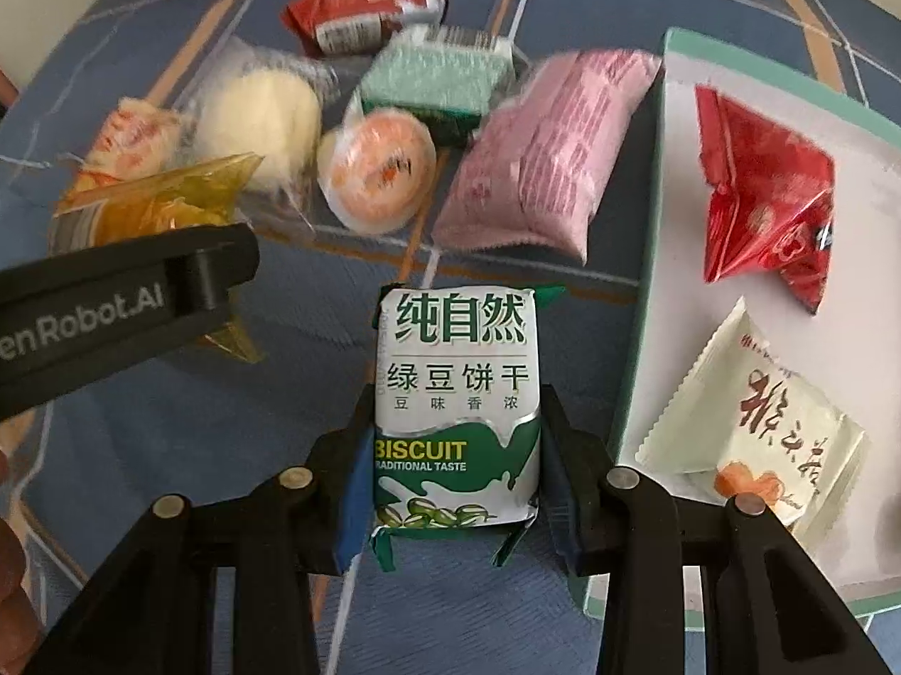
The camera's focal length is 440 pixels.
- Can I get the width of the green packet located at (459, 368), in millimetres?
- 38 mm
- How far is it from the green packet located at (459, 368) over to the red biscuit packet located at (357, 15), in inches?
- 6.5 in
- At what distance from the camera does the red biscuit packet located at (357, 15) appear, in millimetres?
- 171 mm
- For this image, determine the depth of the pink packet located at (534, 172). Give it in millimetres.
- 124 mm
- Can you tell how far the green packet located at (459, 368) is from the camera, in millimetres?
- 102 mm
